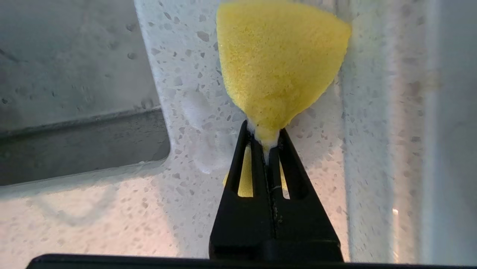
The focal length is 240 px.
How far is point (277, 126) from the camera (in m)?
0.108
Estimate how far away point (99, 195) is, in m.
0.149
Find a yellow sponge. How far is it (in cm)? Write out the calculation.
Location: (282, 38)
Opposite edges: (222, 73), (336, 73)
Size in the image = 336 - 222 = 114 px
Physical size ≈ 5.3 cm
Distance = focal length · physical size / size in the image = 240 · 5.3 / 114 = 11.2 cm
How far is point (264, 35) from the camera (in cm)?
10.5
